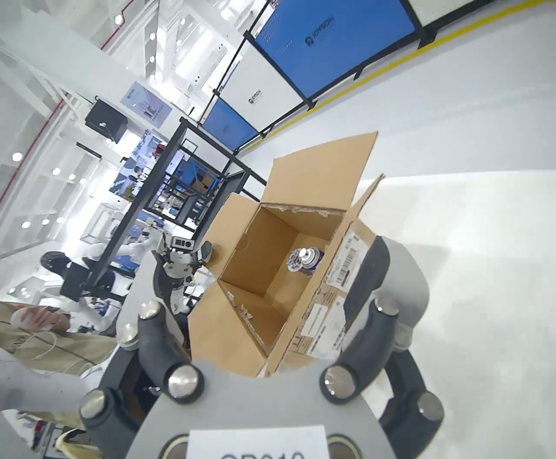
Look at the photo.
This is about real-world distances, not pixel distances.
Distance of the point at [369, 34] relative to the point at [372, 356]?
2638 mm.
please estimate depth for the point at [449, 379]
242 mm.
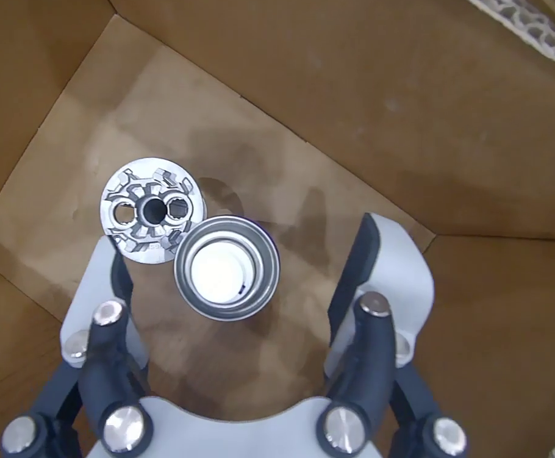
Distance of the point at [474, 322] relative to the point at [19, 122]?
300 mm.
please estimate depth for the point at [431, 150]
127 mm.
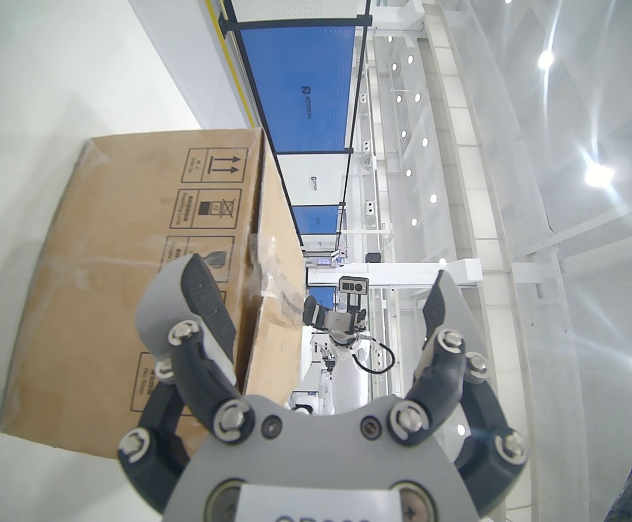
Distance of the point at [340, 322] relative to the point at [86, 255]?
400 mm.
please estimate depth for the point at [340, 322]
477 mm.
